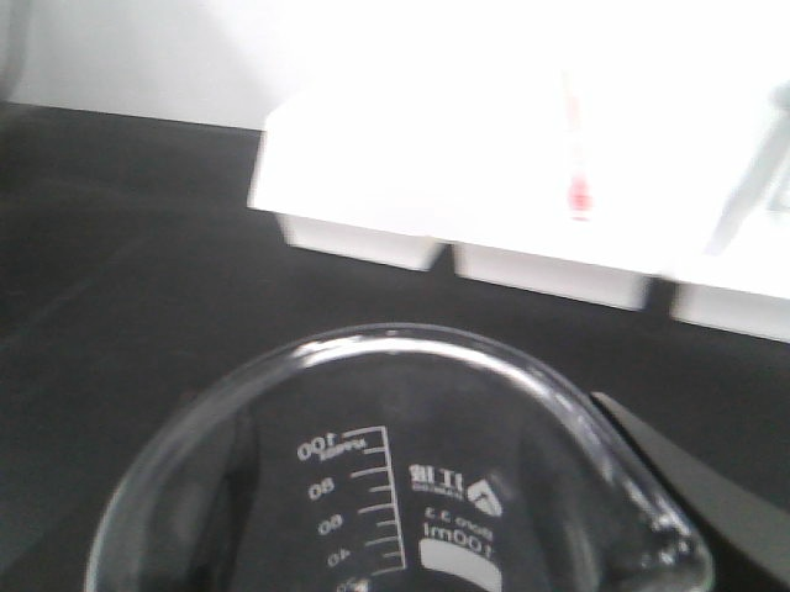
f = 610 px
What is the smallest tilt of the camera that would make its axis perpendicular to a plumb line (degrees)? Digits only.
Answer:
39
